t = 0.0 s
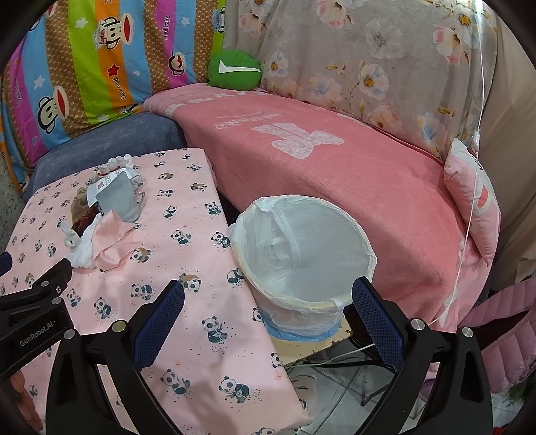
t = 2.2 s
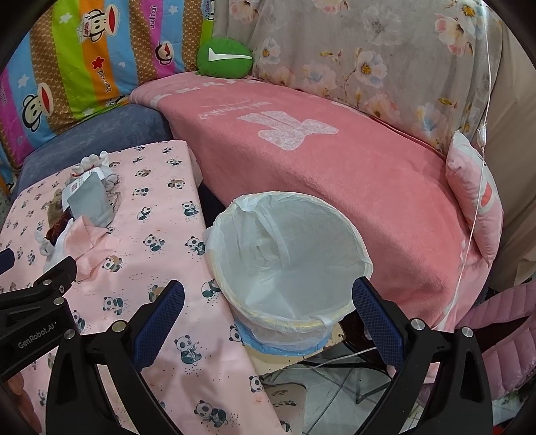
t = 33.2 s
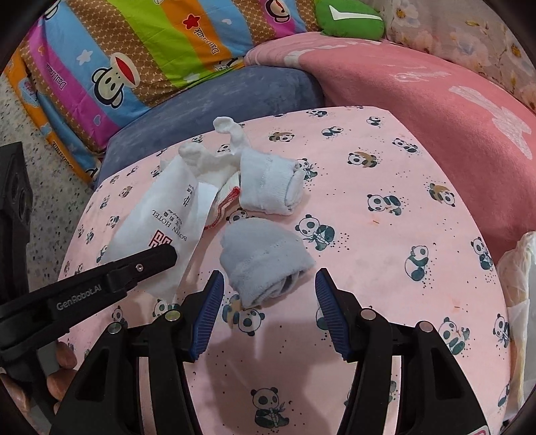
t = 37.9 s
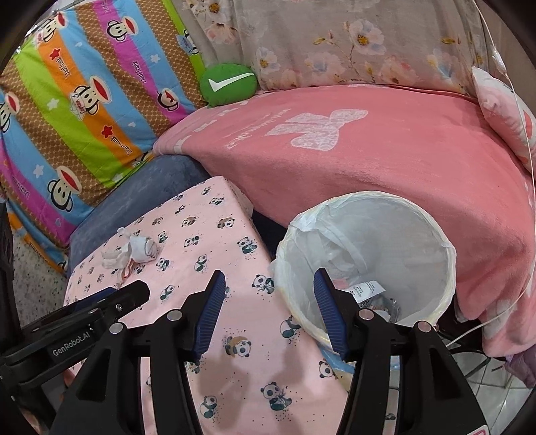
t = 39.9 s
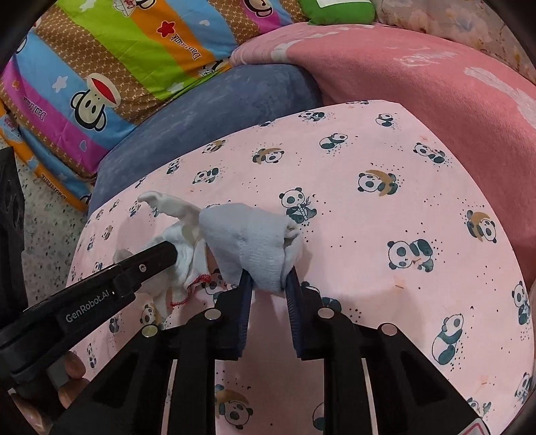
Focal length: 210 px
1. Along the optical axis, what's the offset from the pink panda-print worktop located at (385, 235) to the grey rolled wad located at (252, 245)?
-2.7 centimetres
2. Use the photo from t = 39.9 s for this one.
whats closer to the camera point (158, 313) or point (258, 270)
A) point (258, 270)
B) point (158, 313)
A
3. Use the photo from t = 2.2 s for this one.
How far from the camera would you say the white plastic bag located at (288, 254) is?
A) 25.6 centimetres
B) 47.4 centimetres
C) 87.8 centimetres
B
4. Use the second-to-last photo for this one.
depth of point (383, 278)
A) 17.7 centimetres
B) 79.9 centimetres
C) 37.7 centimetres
C
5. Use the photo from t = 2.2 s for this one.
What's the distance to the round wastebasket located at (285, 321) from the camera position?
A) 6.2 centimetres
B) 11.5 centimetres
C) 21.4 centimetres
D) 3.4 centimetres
C
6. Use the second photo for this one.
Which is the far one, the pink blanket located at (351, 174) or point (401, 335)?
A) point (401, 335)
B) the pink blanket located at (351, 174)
B
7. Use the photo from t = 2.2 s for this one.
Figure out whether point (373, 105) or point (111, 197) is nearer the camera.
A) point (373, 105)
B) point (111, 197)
B
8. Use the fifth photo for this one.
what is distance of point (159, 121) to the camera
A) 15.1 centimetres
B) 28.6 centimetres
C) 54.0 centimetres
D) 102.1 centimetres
C
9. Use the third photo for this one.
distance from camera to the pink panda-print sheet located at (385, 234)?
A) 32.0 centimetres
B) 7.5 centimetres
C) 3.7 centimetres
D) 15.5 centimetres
D
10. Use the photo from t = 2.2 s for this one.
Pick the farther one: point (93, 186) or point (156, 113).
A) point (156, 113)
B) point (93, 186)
A
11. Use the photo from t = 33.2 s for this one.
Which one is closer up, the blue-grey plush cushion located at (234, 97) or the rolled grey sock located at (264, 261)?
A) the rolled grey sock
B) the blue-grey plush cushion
A
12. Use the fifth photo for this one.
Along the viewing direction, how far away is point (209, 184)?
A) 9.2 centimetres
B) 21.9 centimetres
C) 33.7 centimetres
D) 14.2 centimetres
B
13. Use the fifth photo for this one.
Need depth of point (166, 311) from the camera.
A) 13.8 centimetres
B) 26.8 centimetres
A
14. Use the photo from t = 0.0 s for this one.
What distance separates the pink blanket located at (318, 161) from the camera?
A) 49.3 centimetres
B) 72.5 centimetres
A
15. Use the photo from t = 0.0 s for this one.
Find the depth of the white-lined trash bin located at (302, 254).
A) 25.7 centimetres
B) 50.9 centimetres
B
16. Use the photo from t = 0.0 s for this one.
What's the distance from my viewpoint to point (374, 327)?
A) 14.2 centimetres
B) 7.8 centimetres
B
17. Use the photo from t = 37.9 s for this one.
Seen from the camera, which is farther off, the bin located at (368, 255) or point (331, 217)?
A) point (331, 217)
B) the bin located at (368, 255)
B
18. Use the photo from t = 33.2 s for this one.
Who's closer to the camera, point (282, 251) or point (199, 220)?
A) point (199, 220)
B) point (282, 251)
B
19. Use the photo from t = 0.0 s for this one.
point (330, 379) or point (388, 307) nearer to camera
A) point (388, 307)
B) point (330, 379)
A
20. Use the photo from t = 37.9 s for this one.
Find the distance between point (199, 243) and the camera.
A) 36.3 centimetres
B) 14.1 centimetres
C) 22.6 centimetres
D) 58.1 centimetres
A
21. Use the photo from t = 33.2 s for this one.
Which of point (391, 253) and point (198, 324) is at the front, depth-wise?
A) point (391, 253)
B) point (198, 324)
B
